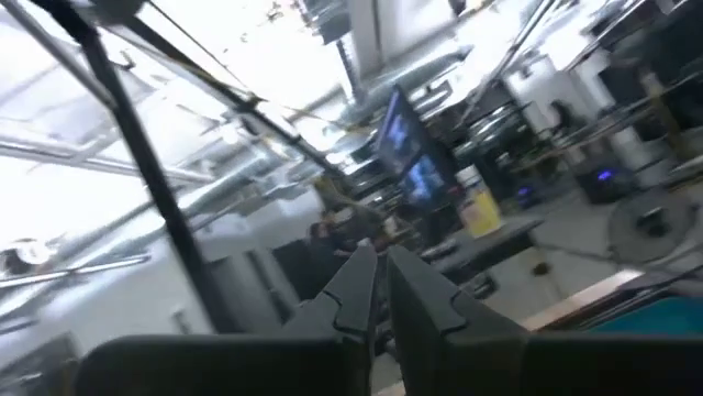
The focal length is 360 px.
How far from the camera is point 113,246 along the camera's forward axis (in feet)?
14.099

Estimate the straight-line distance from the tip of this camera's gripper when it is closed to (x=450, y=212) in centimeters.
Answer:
123.9

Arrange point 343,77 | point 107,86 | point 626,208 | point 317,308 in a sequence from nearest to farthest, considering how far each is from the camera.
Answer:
point 317,308, point 107,86, point 626,208, point 343,77

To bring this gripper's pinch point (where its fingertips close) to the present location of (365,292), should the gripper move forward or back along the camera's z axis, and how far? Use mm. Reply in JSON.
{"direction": "back", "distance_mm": 36}

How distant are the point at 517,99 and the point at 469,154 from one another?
3.065 ft

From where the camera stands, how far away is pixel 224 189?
4.829 metres

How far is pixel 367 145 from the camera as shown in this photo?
4.793 m

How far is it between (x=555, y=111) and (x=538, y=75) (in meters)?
0.526

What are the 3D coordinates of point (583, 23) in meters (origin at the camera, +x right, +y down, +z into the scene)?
(2.798, -2.093, 4.180)

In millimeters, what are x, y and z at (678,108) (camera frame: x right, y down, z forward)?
(3273, -908, 3494)

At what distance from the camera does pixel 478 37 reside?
14.044 feet

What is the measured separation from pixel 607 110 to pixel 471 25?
6.121 ft

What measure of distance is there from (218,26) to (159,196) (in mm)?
2323

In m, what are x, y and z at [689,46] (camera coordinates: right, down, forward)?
(3.241, -1.455, 3.358)

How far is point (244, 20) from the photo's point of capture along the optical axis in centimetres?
262.8

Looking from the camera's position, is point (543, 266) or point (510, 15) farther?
point (510, 15)

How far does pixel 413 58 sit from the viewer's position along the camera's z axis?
4.258 m

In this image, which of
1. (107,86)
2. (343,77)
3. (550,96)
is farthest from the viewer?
(550,96)

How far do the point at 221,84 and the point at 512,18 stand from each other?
3707 millimetres

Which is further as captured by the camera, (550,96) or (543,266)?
(550,96)

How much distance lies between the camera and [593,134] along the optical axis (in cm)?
420.8

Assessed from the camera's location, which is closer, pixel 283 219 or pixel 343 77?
pixel 343 77

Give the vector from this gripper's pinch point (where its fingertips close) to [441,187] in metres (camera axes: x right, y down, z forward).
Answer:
(0.271, -0.056, 0.972)

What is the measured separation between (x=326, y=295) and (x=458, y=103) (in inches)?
208.63

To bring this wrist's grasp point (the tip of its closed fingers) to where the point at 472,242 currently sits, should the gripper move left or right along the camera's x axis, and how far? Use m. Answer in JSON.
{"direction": "right", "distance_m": 0.371}

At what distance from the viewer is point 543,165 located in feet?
14.974

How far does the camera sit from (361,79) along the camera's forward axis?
425.7 centimetres
